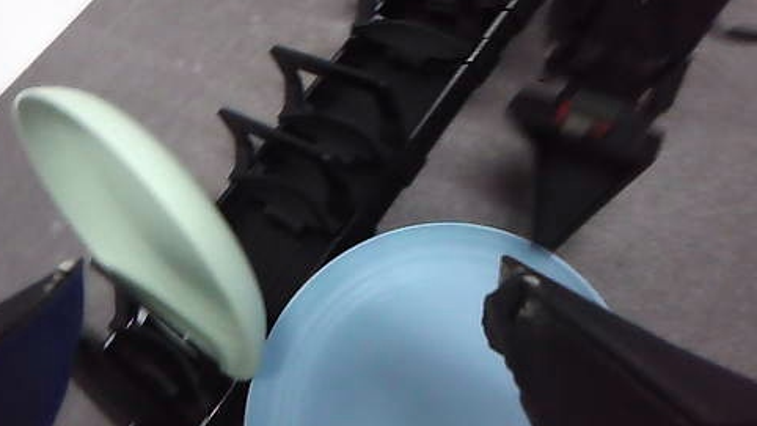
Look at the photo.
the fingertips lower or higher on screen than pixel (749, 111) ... Lower.
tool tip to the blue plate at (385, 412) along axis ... 20 cm.
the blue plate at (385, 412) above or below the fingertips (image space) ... Below.
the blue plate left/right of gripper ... Right.
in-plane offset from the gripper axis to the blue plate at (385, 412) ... Right 5 cm, down 21 cm.
